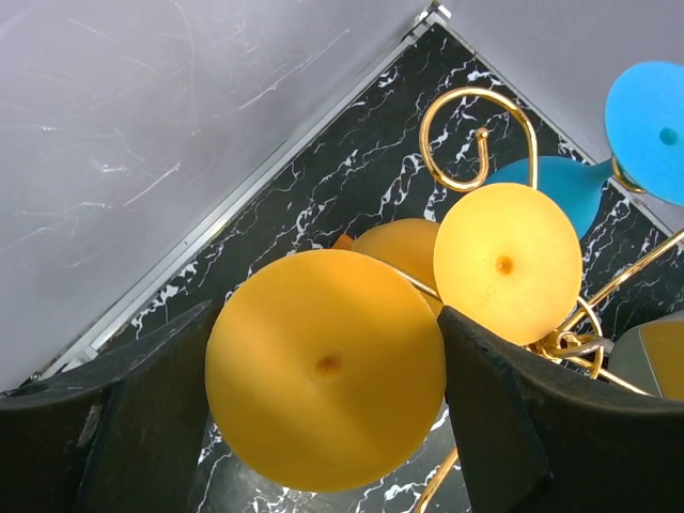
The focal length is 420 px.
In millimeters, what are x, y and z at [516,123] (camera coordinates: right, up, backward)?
(256, 191, -584)

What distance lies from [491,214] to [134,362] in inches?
6.16

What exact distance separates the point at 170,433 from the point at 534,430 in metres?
0.087

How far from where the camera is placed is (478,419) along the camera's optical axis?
0.112m

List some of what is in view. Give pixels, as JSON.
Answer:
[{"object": "orange wine glass", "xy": [326, 368]}, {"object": "paler yellow glass", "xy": [509, 262]}, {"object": "blue glass", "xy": [556, 187]}]

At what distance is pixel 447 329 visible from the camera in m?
0.136

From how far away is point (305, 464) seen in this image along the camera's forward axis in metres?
0.122

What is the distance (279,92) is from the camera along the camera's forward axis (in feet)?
1.367

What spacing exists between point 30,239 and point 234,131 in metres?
0.199

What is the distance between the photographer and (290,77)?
412 mm

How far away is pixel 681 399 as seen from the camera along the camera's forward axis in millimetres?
425

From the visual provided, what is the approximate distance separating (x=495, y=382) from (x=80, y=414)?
0.286 feet

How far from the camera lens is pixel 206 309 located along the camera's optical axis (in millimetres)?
139

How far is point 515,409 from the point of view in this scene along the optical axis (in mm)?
90

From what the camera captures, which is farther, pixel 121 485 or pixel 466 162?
pixel 466 162

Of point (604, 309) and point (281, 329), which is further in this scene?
point (604, 309)

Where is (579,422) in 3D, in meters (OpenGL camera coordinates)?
(0.039, -0.026, -0.066)

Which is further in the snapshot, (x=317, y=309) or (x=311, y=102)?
(x=311, y=102)
